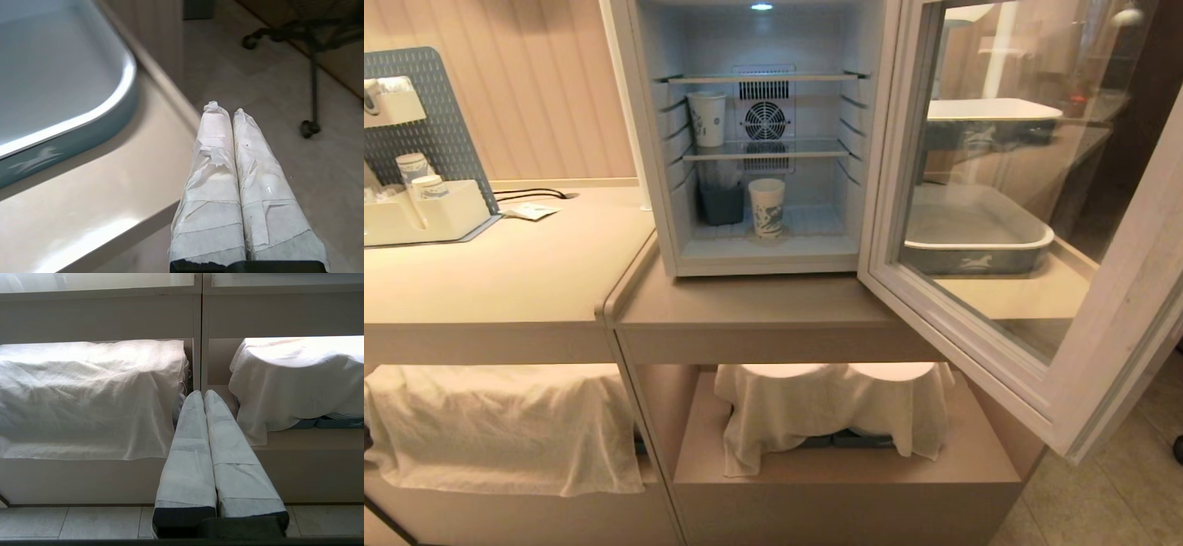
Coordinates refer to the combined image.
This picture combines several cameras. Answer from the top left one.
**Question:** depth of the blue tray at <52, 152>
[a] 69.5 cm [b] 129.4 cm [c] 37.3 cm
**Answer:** [c] 37.3 cm

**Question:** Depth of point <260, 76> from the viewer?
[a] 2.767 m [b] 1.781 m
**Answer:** [b] 1.781 m

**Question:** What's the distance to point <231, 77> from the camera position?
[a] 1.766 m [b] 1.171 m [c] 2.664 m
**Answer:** [a] 1.766 m

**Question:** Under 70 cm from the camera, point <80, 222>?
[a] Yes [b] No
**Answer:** [a] Yes

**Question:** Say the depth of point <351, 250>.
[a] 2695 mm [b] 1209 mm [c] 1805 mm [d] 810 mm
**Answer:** [b] 1209 mm

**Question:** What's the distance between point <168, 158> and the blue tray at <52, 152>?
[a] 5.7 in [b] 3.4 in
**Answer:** [a] 5.7 in

